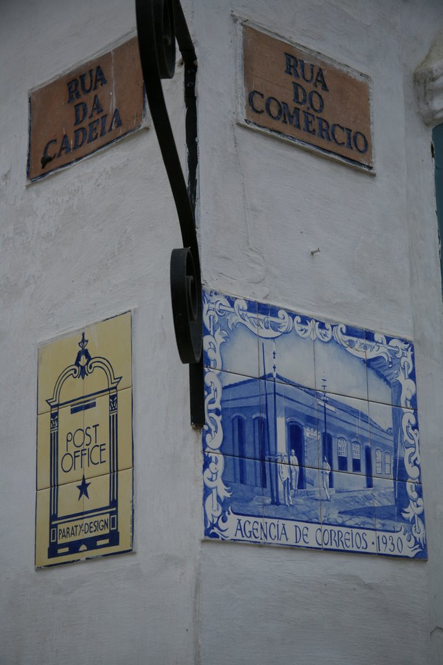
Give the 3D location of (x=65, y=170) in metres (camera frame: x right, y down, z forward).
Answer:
(-0.73, -0.76, 5.07)

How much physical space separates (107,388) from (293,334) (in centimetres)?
81

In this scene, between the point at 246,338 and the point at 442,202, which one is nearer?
the point at 246,338

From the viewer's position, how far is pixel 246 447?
425 centimetres

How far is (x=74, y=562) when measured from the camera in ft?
14.7

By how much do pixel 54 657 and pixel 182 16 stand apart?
2641mm

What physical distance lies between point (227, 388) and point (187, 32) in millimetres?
1476

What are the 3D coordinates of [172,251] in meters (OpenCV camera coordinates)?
(-0.17, -0.28, 3.80)

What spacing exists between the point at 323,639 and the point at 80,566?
103cm

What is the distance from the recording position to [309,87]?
4.95 metres

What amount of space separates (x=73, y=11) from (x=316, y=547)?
111 inches

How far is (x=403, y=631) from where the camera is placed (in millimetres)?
4547

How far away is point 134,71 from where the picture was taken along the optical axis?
15.9ft

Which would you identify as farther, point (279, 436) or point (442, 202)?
point (442, 202)

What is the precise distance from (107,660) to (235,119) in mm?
2282

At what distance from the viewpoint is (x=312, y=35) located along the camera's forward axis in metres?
5.07

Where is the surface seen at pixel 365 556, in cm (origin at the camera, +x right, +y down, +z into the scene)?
(60, 93, 452)

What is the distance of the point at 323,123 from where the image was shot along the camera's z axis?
4969mm

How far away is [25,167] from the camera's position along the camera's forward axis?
5289 mm

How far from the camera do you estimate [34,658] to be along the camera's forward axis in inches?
179
